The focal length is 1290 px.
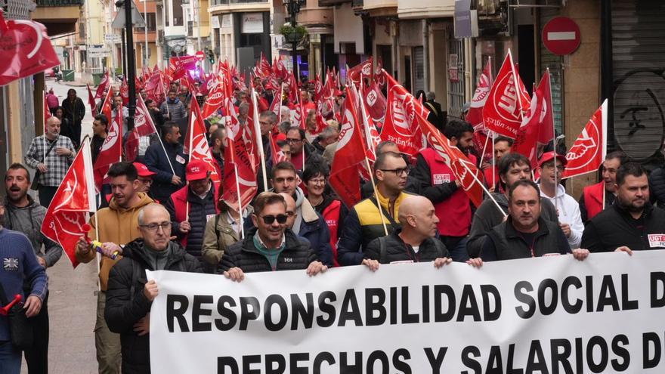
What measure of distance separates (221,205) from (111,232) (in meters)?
0.99

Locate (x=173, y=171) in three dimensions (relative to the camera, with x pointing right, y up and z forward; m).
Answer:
(-1.71, 0.16, 13.82)

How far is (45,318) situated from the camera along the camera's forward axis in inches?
335

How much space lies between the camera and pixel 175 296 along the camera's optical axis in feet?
22.2

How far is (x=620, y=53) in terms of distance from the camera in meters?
19.0

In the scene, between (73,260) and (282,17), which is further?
(282,17)

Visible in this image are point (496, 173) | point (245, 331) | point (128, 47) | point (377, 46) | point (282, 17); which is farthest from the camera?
point (282, 17)

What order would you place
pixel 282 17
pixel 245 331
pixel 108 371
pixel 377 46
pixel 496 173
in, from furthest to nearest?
pixel 282 17 > pixel 377 46 > pixel 496 173 > pixel 108 371 > pixel 245 331

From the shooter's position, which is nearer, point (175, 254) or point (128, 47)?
point (175, 254)

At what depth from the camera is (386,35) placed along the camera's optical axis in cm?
3925

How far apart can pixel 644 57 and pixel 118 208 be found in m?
12.2

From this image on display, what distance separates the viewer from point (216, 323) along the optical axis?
681 cm

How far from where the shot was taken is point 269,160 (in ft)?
44.6

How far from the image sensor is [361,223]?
8.41 meters

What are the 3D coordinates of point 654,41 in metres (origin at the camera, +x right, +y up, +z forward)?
(4.74, 2.13, 18.92)

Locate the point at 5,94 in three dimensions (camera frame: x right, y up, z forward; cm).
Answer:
(-529, 151, 2084)

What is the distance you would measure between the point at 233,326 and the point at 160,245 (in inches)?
24.0

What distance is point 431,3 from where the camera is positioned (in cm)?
2927

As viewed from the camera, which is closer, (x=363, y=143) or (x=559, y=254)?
(x=559, y=254)

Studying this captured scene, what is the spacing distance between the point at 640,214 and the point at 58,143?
861 centimetres

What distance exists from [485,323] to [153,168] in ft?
24.2

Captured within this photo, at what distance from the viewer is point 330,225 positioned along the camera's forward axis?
9.59 meters

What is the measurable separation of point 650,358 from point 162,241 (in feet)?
9.02
